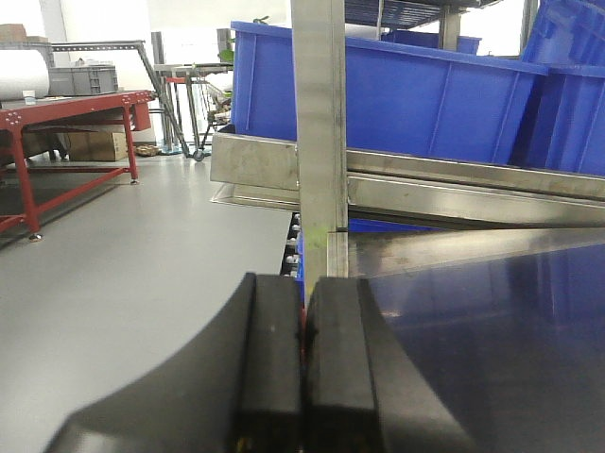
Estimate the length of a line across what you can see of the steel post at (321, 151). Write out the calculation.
Physical size ≈ 6.3 cm
Opposite edges: (296, 151), (345, 151)
Size in the image = 345 − 296 = 49 px
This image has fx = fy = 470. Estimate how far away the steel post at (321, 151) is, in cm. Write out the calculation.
Depth = focal length × physical size ÷ size in the image = 470 × 6.3 ÷ 49 = 60.4 cm
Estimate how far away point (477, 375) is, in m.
0.340
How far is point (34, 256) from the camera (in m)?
3.012
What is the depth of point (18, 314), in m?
2.299
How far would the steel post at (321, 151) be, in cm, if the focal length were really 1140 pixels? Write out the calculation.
Depth = focal length × physical size ÷ size in the image = 1140 × 6.3 ÷ 49 = 146.6 cm
